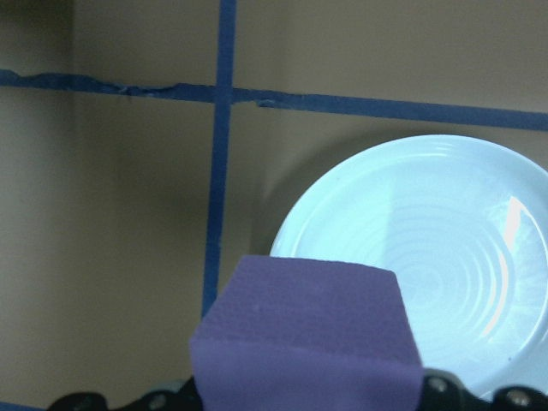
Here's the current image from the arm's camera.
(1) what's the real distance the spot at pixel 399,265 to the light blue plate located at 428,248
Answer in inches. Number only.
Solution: 0.8
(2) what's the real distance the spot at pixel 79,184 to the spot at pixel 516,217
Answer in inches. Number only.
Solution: 10.8
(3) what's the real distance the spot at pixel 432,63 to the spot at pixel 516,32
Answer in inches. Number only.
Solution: 1.9
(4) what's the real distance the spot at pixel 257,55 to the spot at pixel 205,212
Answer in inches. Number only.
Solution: 4.0
